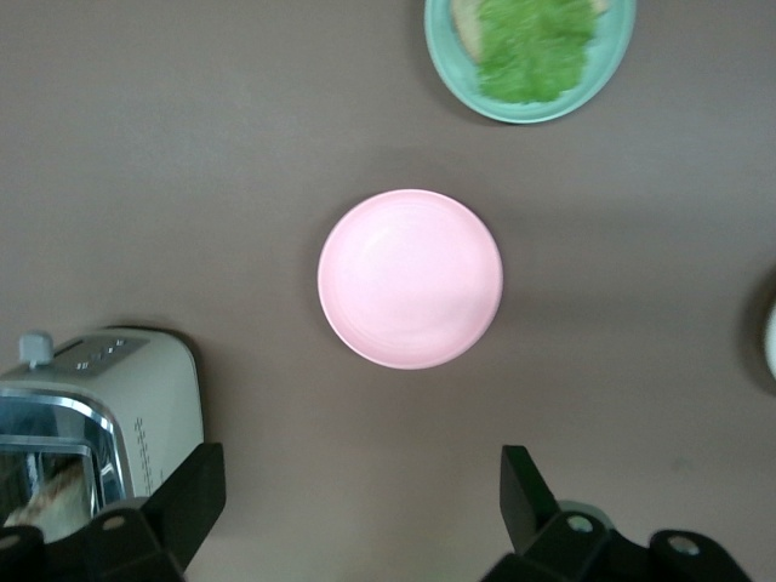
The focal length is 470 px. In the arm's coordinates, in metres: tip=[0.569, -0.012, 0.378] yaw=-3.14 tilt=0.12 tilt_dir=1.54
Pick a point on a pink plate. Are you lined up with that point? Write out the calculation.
Pink plate: at (410, 278)
Going straight down, the gripper lands at: (383, 282)
Offset right in the image ≈ 0.031 m
Offset up in the image ≈ 0.004 m
Image right, in the arm's axes = (cos(yaw), sin(yaw)) = (cos(-3.14), sin(-3.14)) = (-1.000, -0.002)
Image up, in the arm's axes = (-sin(yaw), cos(yaw)) = (0.002, -1.000)
Move = offset right * image right + offset up * image up = 0.031 * (-1.000, -0.002) + 0.004 * (0.002, -1.000) = (-0.031, -0.004) m
Goal = tip + move = (0.569, -0.012) + (-0.031, -0.004) = (0.538, -0.016) m
Length of the move = sqrt((-0.031)^2 + (-0.004)^2) = 0.031 m
Lined up (within 0.02 m)? 0.031 >= 0.02, so no
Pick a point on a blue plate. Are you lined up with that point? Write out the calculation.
Blue plate: at (456, 69)
Going straight down, the gripper lands at: (383, 282)
Offset right in the image ≈ 0.079 m
Offset up in the image ≈ 0.221 m
Image right, in the arm's axes = (cos(yaw), sin(yaw)) = (cos(-3.14), sin(-3.14)) = (-1.000, -0.002)
Image up, in the arm's axes = (-sin(yaw), cos(yaw)) = (0.002, -1.000)
Move = offset right * image right + offset up * image up = 0.079 * (-1.000, -0.002) + 0.221 * (0.002, -1.000) = (-0.079, -0.221) m
Goal = tip + move = (0.569, -0.012) + (-0.079, -0.221) = (0.490, -0.233) m
Length of the move = sqrt((-0.079)^2 + (-0.221)^2) = 0.235 m
Lined up (within 0.02 m)? 0.235 >= 0.02, so no
